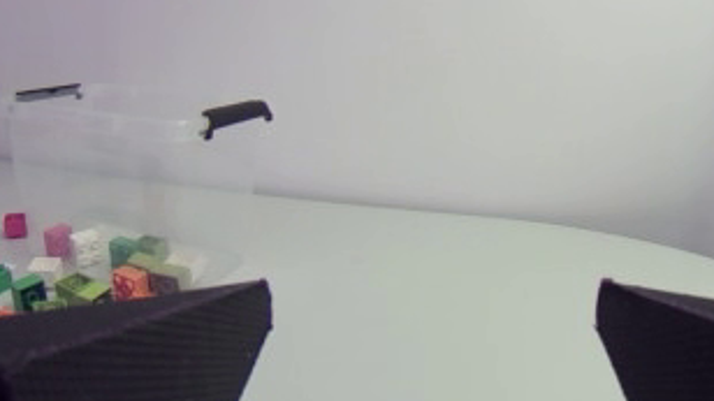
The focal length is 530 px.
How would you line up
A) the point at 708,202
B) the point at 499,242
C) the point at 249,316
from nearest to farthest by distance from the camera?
the point at 249,316 < the point at 499,242 < the point at 708,202

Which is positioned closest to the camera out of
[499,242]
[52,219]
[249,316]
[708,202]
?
[249,316]

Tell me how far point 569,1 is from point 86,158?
67.0 cm

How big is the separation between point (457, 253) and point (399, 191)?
0.198 metres

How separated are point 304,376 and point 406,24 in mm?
539

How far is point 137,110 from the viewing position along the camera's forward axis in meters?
0.612

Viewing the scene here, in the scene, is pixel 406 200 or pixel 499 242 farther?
pixel 406 200

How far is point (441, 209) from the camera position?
817 mm

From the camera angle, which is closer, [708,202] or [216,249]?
[216,249]

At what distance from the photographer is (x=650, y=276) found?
22.80 inches

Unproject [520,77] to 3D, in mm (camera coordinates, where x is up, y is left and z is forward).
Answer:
(183, -241, 744)

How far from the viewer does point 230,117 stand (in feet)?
1.493

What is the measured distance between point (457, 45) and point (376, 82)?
0.133 m

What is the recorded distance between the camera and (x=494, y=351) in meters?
0.433

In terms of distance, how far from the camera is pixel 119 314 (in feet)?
0.224

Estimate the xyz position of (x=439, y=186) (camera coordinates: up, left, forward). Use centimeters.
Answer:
(2.1, -12.6, 80.7)

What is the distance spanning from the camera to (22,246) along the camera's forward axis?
55.3 cm

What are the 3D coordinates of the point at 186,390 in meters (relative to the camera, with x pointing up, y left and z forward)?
(-0.029, 0.026, 0.074)

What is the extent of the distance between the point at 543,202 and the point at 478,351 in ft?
1.392

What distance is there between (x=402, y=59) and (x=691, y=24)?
46.9cm

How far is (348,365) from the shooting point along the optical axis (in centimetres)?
41.0

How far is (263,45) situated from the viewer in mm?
780
